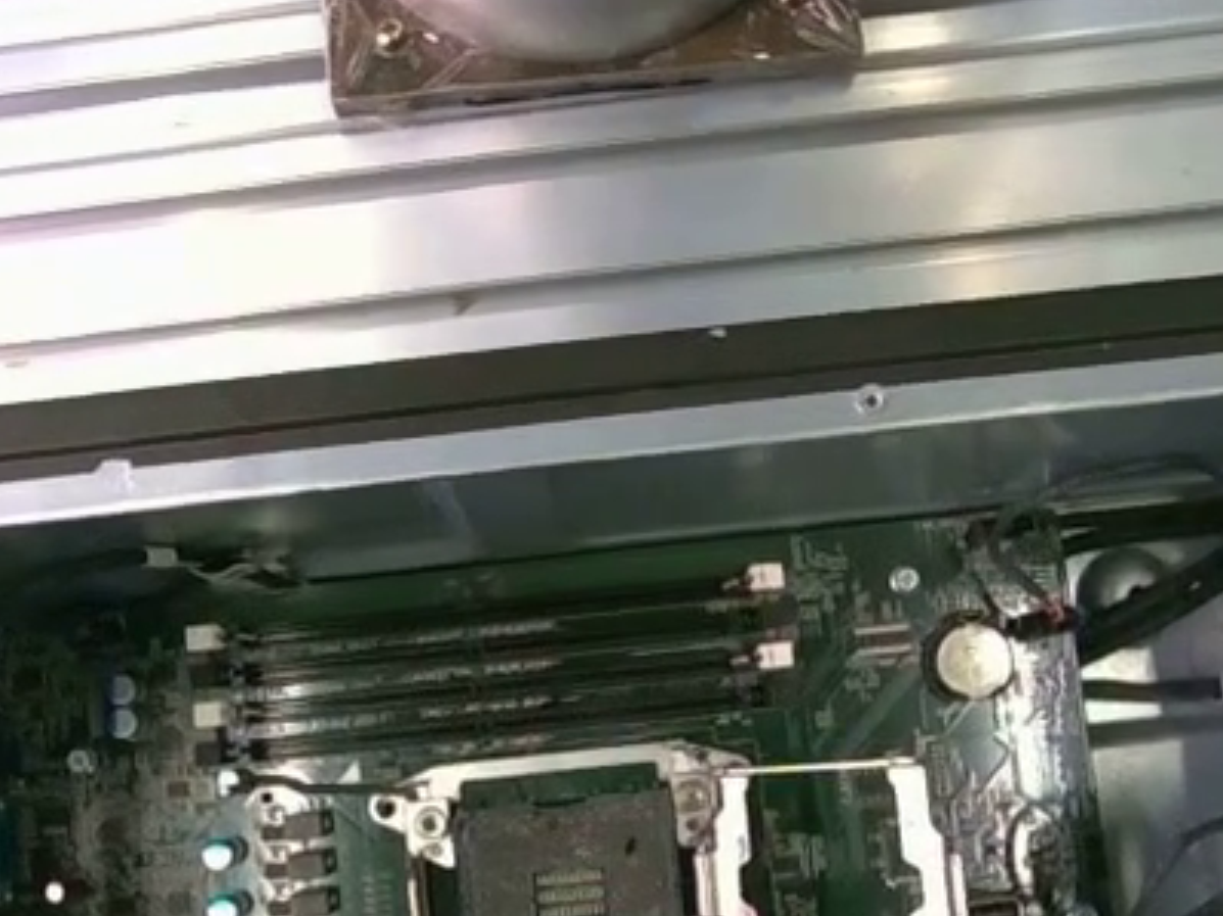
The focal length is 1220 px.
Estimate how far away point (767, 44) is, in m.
0.354
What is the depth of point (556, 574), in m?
0.330
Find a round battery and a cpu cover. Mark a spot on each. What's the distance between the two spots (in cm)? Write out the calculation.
Round battery: pixel (976, 654), depth ≈ 32.2 cm
Cpu cover: pixel (835, 880), depth ≈ 32.4 cm
Offset across the image ≈ 7.1 cm
Depth offset = 32.4 - 32.2 = 0.2 cm
Distance = √(offset across the image² + depth offset²) = √(7.1² + 0.2²) = 7.1 cm
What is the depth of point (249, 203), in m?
0.367
